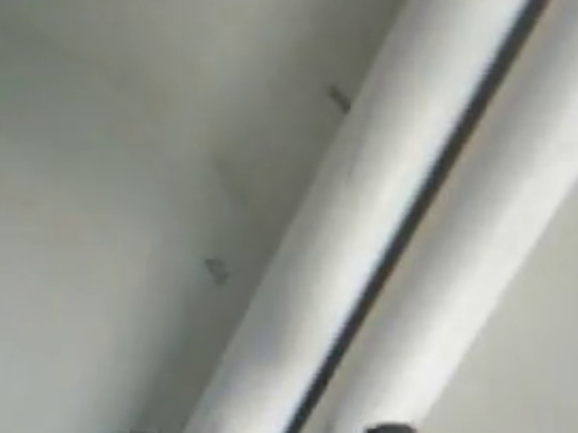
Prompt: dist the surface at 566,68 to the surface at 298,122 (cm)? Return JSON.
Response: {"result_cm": 3.8}

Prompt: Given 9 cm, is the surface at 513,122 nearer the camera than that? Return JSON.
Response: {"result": false}

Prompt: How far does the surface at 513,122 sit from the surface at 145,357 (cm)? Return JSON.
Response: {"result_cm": 7.0}

